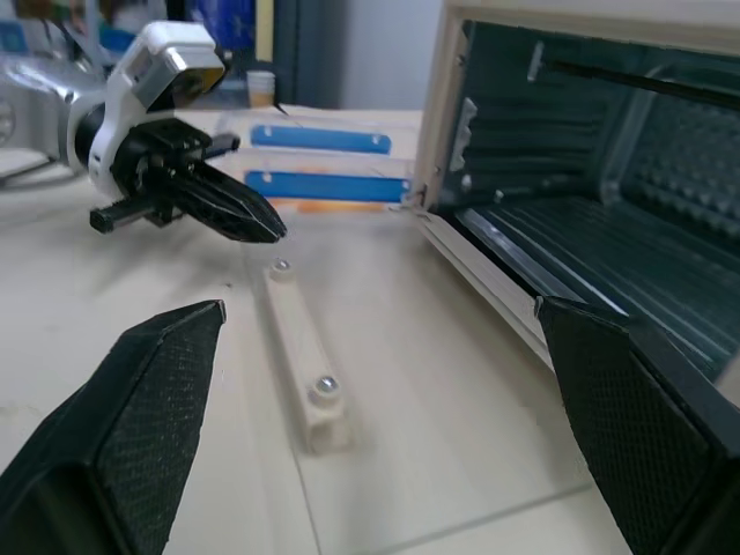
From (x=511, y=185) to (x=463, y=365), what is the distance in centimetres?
19.3

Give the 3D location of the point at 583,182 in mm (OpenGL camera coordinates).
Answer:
(201, 86, -415)

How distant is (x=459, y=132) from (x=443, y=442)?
224 mm

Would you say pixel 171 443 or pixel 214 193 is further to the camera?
pixel 214 193

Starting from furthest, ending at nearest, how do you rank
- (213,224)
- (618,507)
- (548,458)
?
(213,224), (548,458), (618,507)

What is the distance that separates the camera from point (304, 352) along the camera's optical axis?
0.804 feet

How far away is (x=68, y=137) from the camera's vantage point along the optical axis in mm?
280

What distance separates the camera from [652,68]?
0.356m

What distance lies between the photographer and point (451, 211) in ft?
1.220

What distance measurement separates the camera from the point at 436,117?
0.330 meters

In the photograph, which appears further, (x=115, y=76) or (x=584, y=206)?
(x=584, y=206)

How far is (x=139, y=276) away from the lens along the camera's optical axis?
30.0 cm

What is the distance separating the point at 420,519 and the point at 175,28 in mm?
274

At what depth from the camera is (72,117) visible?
0.275m

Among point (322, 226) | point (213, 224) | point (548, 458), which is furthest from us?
point (322, 226)

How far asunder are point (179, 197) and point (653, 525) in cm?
27.2

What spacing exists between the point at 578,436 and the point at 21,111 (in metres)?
0.344

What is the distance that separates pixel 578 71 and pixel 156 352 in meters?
0.371

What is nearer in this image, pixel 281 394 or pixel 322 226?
pixel 281 394

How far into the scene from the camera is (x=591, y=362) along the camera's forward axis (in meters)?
0.080

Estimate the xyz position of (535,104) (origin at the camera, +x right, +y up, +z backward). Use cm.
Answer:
(13.3, 13.2, -35.0)

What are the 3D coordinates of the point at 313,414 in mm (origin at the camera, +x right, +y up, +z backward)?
(-23, -65, -215)

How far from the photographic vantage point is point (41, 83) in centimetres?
27.1
